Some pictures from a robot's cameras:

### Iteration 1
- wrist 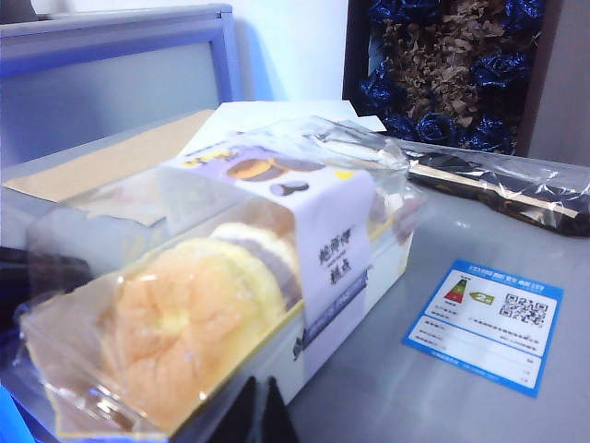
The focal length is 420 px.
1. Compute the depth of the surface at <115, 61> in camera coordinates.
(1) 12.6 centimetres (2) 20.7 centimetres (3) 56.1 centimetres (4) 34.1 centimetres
(3)
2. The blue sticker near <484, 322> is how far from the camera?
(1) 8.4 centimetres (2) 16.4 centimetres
(2)
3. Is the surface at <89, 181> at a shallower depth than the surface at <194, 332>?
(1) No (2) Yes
(1)

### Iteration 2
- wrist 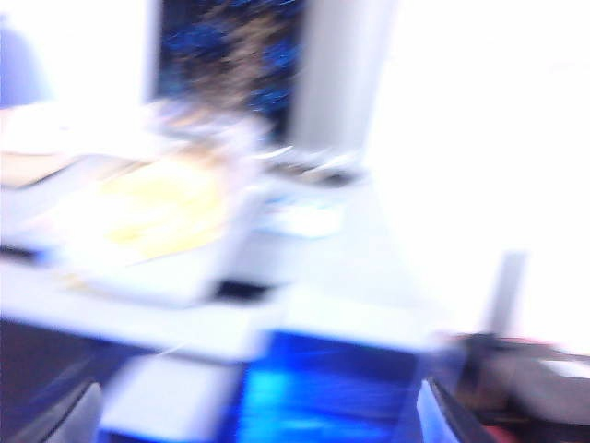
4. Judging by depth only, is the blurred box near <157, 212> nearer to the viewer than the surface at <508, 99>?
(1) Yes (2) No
(1)
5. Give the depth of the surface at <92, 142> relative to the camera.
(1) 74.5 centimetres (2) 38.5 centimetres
(2)
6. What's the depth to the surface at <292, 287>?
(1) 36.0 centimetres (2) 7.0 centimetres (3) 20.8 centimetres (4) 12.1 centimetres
(3)
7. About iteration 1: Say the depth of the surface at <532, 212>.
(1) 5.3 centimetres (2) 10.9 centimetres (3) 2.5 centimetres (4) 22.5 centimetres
(4)
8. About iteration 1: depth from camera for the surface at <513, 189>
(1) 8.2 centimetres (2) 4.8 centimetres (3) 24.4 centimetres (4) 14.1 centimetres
(3)

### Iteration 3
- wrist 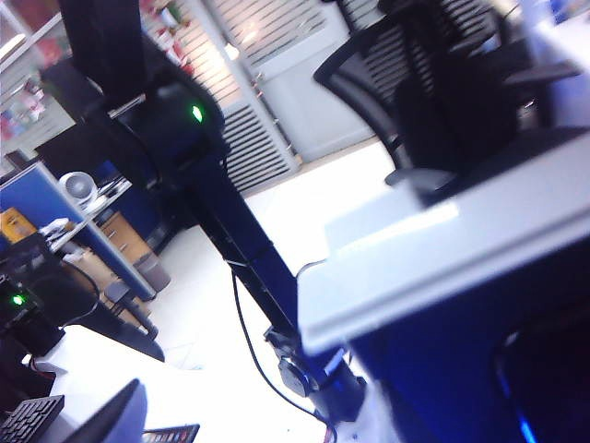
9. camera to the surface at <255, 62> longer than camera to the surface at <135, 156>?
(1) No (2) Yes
(2)
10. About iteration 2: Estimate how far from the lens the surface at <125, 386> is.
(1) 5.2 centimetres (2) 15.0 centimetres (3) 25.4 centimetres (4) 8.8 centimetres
(2)
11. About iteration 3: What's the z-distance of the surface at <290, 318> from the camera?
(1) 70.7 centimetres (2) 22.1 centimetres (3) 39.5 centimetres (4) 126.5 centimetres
(3)
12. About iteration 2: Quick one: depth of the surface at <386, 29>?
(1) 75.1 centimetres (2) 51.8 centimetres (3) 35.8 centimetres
(2)
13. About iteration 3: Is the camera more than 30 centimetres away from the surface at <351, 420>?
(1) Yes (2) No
(1)
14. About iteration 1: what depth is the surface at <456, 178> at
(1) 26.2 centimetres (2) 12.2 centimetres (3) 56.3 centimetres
(1)
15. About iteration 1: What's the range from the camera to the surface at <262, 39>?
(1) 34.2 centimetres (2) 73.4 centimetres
(2)
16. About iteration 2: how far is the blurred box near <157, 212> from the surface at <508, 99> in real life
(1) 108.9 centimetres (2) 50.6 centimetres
(2)
